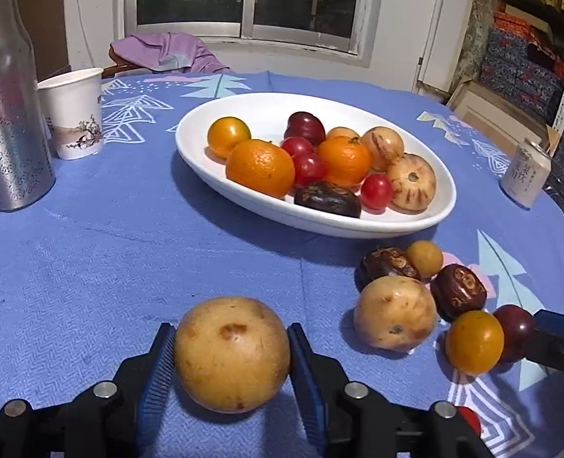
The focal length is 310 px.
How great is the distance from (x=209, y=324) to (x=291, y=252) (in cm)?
10.7

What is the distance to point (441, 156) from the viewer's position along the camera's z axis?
0.405m

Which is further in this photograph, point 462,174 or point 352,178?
point 462,174

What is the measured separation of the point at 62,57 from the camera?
92.1 cm

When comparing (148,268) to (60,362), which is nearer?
(60,362)

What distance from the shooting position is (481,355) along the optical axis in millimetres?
133

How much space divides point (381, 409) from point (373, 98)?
596 millimetres

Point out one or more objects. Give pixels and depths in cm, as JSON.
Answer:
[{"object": "steel bottle", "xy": [1, 91], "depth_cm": 13.3}, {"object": "blue tablecloth", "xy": [84, 287], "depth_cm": 14.9}, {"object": "white oval bowl", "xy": [335, 226], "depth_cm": 17.8}, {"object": "round tan fruit", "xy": [232, 354], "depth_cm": 9.3}]

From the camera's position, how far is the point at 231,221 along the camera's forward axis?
0.703ft

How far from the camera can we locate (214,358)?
0.092m

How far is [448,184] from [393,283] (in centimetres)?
16.2

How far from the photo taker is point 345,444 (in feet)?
0.205

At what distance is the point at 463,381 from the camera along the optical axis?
0.480 ft

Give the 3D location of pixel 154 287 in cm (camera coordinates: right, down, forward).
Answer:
(-7.1, 3.3, 16.0)

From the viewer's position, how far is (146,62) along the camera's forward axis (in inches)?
35.18

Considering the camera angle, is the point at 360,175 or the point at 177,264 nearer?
the point at 177,264

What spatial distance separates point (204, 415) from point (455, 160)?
18.02 inches

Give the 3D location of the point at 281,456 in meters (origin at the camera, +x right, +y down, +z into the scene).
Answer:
(0.004, 0.096, 0.105)
